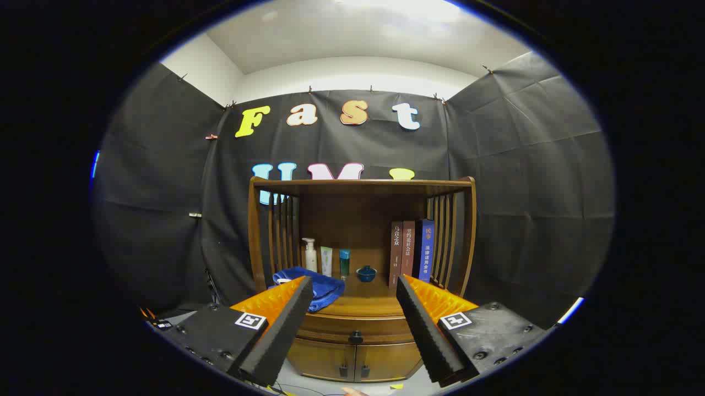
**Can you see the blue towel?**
yes

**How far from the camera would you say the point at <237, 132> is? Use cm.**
approx. 143.6 cm

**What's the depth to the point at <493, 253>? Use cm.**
approx. 88.0 cm

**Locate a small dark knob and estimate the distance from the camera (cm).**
<356, 336>, 38.2 cm

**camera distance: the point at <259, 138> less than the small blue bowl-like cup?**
no

